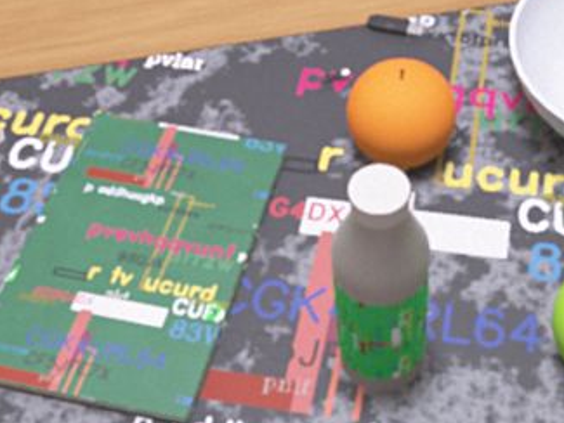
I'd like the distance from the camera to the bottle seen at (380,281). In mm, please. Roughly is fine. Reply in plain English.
535 millimeters, roughly.
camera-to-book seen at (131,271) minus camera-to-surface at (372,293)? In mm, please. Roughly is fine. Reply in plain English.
Close to 142 millimeters.
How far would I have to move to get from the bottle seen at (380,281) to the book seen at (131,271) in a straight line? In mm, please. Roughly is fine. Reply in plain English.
It comes to 209 millimeters.
